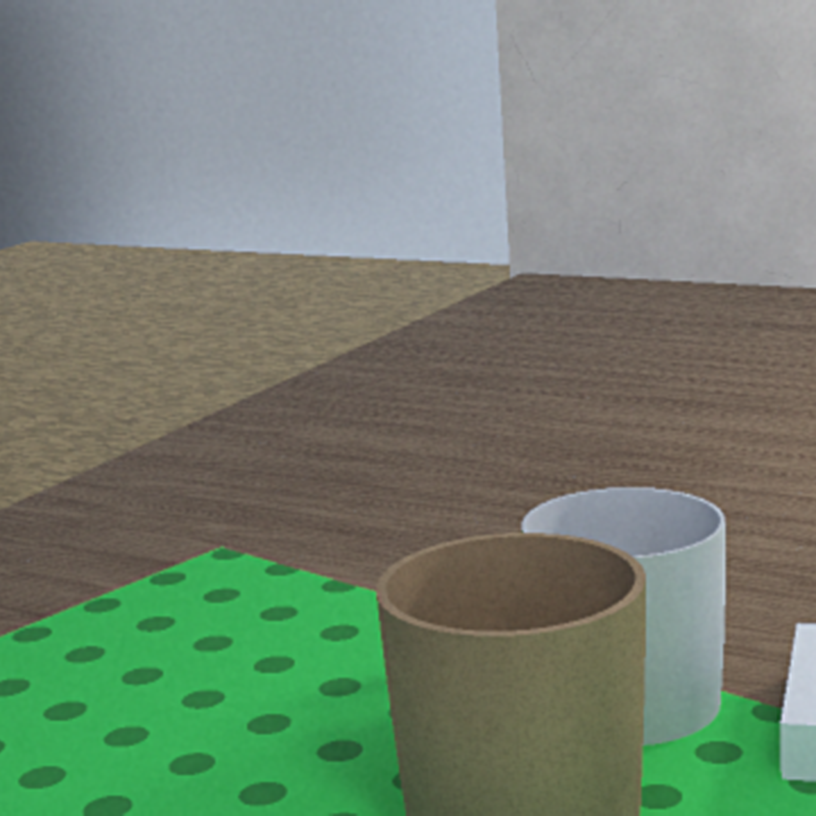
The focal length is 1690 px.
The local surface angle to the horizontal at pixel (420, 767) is 86°.
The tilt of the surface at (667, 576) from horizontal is 90°.
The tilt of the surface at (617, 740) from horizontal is 87°.
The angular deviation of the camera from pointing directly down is 74°.
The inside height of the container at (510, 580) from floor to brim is 8.6 centimetres.
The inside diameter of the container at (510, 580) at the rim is 8.7 centimetres.
